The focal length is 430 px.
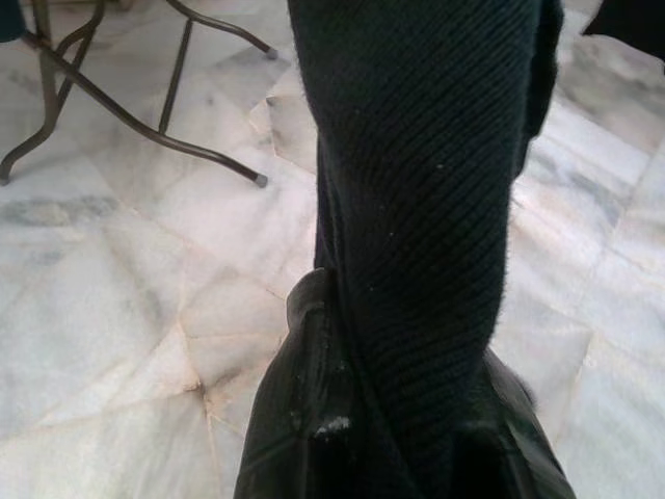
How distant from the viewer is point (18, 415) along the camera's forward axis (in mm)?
739

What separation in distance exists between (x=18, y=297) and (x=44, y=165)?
0.345 meters

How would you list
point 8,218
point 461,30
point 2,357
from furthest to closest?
point 8,218, point 2,357, point 461,30

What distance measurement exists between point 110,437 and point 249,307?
0.316m

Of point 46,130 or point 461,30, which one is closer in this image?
point 461,30

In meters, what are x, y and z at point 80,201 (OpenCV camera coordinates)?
(-0.579, -0.111, 0.947)

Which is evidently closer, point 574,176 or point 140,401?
point 140,401

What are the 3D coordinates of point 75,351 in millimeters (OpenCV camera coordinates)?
(-492, 192, 790)

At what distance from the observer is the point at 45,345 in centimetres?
80.0

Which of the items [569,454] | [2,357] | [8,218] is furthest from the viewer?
[8,218]

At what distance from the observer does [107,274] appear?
86.0 centimetres

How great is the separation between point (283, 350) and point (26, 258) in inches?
41.25

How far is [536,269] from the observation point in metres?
0.843

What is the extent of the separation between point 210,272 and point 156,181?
0.930 ft

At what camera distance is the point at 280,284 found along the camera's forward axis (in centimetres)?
83.0

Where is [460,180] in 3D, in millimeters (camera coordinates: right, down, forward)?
(16, -9, 55)

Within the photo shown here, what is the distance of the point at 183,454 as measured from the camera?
0.680 metres

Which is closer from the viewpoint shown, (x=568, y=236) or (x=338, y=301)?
(x=338, y=301)

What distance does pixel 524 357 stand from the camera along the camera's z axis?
0.759 meters

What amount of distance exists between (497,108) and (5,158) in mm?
1150

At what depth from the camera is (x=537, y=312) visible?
799mm

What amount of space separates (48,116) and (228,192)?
369mm

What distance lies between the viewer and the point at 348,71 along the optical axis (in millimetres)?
61
